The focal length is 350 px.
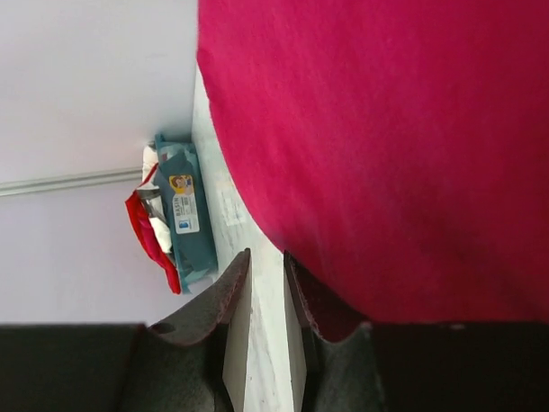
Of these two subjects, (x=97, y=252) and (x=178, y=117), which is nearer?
(x=178, y=117)

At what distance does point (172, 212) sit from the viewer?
0.710 metres

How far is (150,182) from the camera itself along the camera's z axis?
0.712 metres

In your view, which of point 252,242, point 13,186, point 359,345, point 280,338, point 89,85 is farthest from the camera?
point 13,186

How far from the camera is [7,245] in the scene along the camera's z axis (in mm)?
866

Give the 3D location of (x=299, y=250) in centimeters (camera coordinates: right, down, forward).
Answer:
(0.9, 1.6, 12.6)

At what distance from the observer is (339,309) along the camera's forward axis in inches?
3.34

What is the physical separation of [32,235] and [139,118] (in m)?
0.460

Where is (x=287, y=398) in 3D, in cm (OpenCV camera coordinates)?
(1.4, 20.6, 37.0)

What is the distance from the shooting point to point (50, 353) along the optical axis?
0.105ft

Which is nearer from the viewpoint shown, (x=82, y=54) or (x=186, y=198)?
(x=82, y=54)

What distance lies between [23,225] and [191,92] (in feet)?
1.948

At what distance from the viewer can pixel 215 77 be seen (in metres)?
0.156

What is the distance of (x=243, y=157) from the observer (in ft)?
0.487

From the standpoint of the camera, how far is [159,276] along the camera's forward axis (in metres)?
0.946

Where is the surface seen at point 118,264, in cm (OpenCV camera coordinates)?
(-41.5, 15.7, 92.6)

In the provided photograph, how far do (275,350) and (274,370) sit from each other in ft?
0.124

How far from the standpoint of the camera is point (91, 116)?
66.6cm

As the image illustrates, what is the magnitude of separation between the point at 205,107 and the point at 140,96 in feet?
0.513

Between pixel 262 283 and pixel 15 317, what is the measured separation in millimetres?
782

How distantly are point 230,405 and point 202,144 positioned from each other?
2.163 feet

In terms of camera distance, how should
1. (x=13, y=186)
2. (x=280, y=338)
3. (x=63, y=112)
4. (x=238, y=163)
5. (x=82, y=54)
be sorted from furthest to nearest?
(x=13, y=186) > (x=63, y=112) > (x=82, y=54) > (x=280, y=338) > (x=238, y=163)

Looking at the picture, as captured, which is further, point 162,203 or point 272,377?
point 162,203
